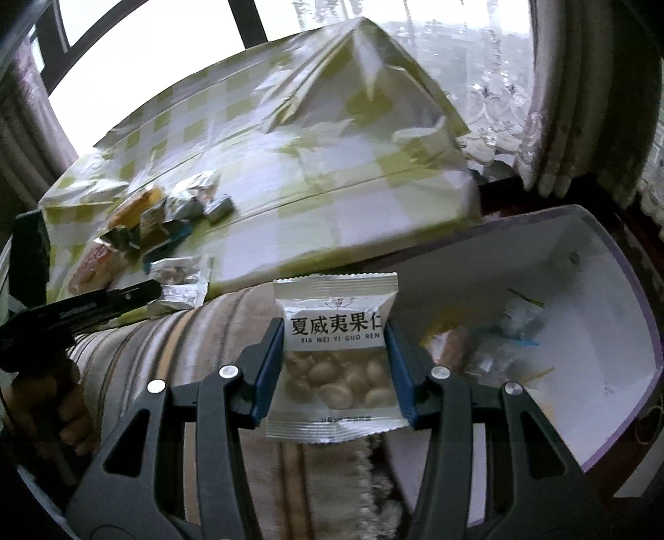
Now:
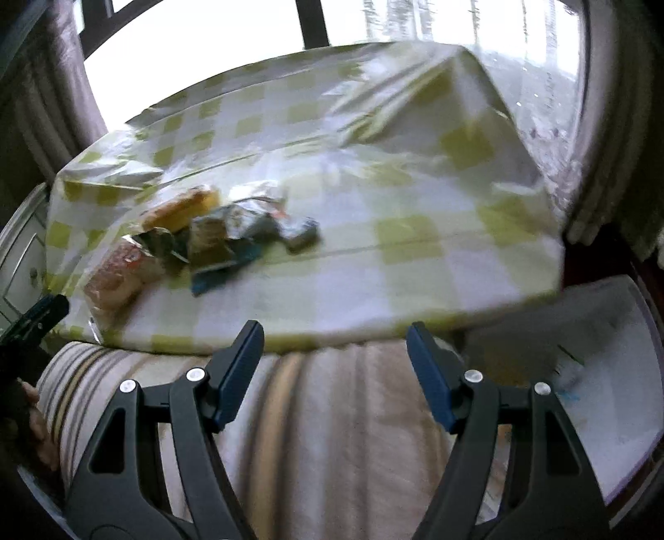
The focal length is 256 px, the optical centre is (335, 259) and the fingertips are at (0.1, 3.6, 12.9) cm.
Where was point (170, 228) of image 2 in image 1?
[127, 225]
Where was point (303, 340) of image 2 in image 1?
[212, 291]
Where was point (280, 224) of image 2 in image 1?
[205, 205]
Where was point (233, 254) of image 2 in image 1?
[168, 233]
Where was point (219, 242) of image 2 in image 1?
[158, 226]
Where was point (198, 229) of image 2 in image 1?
[145, 220]
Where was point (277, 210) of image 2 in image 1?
[206, 195]
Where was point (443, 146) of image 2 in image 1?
[348, 110]
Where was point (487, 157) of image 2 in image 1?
[386, 110]
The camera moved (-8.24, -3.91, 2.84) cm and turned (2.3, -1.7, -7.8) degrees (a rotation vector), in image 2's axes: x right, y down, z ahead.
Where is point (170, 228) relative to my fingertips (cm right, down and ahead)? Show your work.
Same point in image 1: (127, 225)
Lens distortion: too large to triangulate
Depth by eye ~ 24.9 cm
Right of the camera ~ -19.0 cm
Down from the camera ~ -3.6 cm
From the fingertips = (right, down, depth) - fingertips = (-19.0, -3.6, 24.9) - (0.1, 3.6, 12.9) = (-19.1, -7.2, 12.0) cm
Would the fingertips close on that exact spot? no
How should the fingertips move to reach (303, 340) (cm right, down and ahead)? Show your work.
Same point in image 1: (212, 291)
Lens distortion: too large to triangulate
Depth by eye ~ 18.2 cm
Right of the camera ~ -2.3 cm
Down from the camera ~ 6.0 cm
From the fingertips = (right, down, depth) - fingertips = (-2.3, 6.0, 18.2) - (0.1, 3.6, 12.9) = (-2.4, 2.4, 5.3) cm
Would the fingertips close on that exact spot? no
